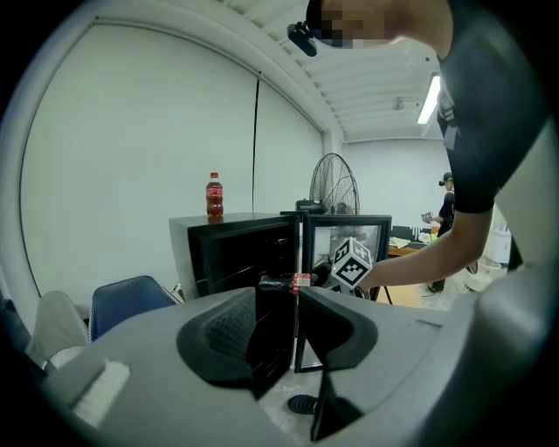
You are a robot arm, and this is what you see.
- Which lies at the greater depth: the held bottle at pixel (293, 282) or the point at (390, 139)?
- the point at (390, 139)
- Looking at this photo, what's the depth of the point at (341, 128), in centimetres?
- 241 cm
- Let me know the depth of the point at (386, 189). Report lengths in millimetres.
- 2462 mm
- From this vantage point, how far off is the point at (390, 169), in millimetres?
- 2350 mm
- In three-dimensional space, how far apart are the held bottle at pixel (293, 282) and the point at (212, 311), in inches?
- 11 in
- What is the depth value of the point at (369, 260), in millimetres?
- 246 mm
